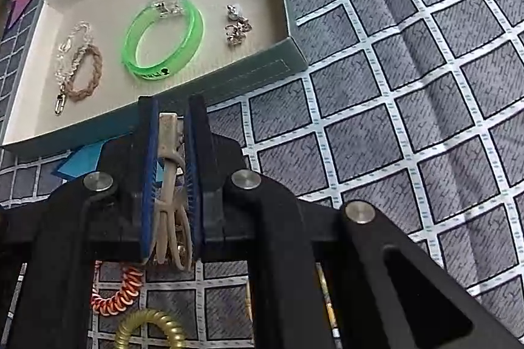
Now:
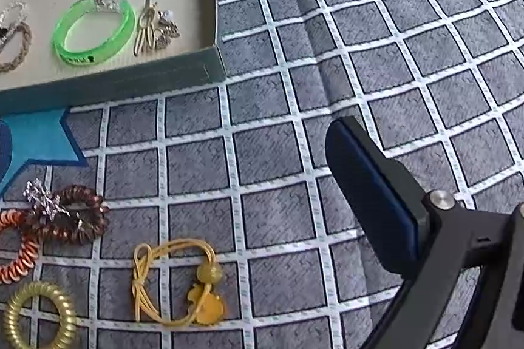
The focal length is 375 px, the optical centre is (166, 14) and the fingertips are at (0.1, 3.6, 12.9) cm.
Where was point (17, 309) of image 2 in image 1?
[127, 338]
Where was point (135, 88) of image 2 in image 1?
[216, 95]
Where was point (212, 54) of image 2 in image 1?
[288, 45]
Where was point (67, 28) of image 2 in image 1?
[135, 43]
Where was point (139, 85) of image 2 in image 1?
[220, 91]
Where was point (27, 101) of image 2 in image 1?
[109, 127]
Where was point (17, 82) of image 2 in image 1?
[96, 108]
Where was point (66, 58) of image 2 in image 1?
[140, 75]
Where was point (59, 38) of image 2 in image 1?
[129, 55]
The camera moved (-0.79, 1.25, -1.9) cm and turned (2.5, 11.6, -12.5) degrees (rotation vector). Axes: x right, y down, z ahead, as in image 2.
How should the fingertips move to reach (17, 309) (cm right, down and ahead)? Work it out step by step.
Match in image 1: (127, 338)
Lens distortion: too large to triangulate
Depth ≈ 16.6 cm
Right of the camera ≈ -9.3 cm
Down from the camera ≈ 18.5 cm
From the fingertips = (right, down, depth) − fingertips = (-9.3, 18.5, 16.6) − (0.1, 3.6, 12.9) = (-9.4, 14.9, 3.7) cm
Is that point where the fingertips would close? no
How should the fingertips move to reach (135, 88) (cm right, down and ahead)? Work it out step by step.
Match in image 1: (216, 95)
Lens distortion: small
With the camera's turn undone = (216, 95) rotated by (-2.5, -11.6, 12.5) degrees = (120, 113)
Parallax in y = 113 − 88 = 25 px
Pixels from centre = 113 − 14 = 99 px
Depth = (focal length × move down − pixels from centre × move ahead) ÷ parallax = (375 × 1.25 − 99 × (-1.9)) ÷ 25 = (468.75 − (-188.1)) ÷ 25 = 656.85 ÷ 25 = 26.3 cm
Right of the camera = (x − centre x) × depth ÷ focal length = (135 − 166) × 26.3 ÷ 375 = -2.2 cm
Down from the camera = (y − centre y) × depth ÷ focal length = (88 − 14) × 26.3 ÷ 375 = 5.2 cm
From the fingertips = (right, down, depth) − fingertips = (-2.2, 5.2, 26.3) − (0.1, 3.6, 12.9) = (-2.3, 1.6, 13.4) cm
Is that point where the fingertips would close? no
